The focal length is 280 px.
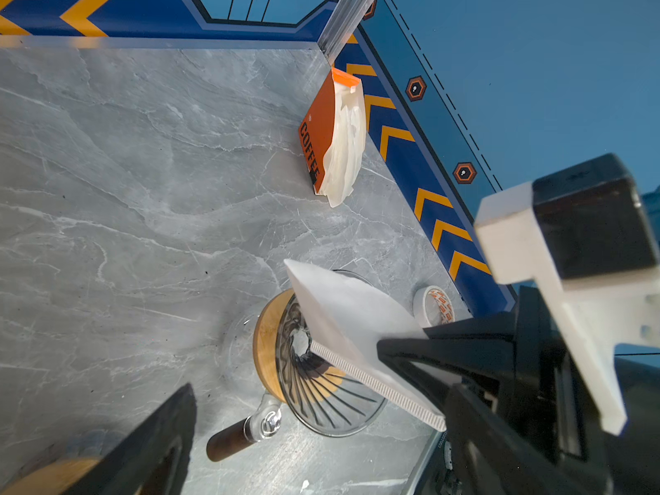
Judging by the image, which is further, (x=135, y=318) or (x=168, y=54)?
(x=168, y=54)

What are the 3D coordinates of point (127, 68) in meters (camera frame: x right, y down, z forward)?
(-0.274, -0.227, 0.364)

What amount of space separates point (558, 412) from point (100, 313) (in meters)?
0.365

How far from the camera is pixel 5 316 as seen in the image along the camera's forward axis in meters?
0.240

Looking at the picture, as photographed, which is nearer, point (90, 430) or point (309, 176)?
point (90, 430)

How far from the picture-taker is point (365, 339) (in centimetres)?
17.4

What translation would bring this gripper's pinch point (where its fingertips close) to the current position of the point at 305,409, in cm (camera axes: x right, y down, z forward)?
(-1.3, 5.4, 9.5)

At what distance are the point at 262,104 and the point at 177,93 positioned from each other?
135 millimetres

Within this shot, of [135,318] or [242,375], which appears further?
[242,375]

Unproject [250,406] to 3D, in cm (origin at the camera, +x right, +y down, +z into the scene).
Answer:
(-9.5, 17.6, 33.0)

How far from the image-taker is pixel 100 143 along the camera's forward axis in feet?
1.050

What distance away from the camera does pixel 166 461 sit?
0.251ft

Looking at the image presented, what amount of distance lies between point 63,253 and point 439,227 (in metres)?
0.673

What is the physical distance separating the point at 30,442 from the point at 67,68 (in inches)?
14.77

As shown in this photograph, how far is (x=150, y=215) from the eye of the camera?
328mm

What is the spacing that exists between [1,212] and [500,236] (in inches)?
16.10

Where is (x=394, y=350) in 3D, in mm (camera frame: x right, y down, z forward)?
(39, 59, 172)

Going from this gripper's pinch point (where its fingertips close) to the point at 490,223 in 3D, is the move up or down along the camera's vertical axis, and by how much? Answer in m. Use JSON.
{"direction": "up", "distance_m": 0.058}

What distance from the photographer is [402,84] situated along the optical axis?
605 mm

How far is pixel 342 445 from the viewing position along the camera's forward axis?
379mm

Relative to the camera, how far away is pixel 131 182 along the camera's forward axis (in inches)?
12.90

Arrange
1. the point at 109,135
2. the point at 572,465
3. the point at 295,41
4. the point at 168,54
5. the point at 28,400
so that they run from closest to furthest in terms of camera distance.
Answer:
the point at 572,465
the point at 28,400
the point at 109,135
the point at 168,54
the point at 295,41

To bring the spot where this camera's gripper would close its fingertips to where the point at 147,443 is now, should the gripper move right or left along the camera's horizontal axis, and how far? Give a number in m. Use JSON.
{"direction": "left", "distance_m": 0.041}

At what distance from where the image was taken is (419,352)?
0.163 meters

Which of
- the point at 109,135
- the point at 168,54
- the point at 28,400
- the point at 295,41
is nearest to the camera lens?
the point at 28,400

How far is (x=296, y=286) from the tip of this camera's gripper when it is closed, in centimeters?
8.1

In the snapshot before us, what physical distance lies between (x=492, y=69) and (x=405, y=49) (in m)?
0.176
